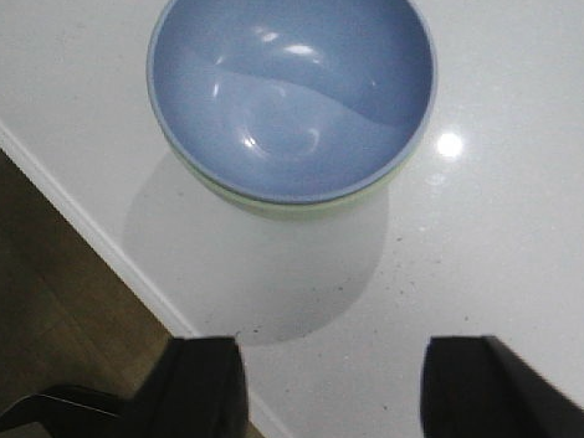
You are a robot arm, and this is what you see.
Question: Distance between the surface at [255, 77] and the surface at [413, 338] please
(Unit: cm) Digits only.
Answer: 16.3

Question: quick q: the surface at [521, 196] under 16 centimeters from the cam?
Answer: nope

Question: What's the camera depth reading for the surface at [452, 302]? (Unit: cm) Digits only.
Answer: 31.5

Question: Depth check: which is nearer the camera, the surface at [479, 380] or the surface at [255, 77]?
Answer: surface at [479, 380]

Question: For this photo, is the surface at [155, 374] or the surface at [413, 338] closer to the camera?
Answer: surface at [155, 374]

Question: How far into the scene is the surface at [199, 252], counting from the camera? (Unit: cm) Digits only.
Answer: 32.9

